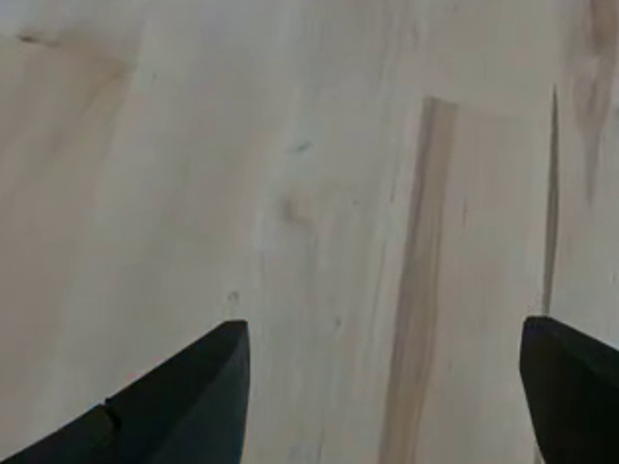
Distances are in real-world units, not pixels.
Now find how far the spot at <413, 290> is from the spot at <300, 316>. 3 cm.
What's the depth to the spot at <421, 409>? 18 cm.
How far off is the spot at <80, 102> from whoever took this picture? 19 cm.
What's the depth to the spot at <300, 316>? 18 cm.
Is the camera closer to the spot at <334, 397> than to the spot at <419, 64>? Yes.
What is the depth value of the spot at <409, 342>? 18 cm.
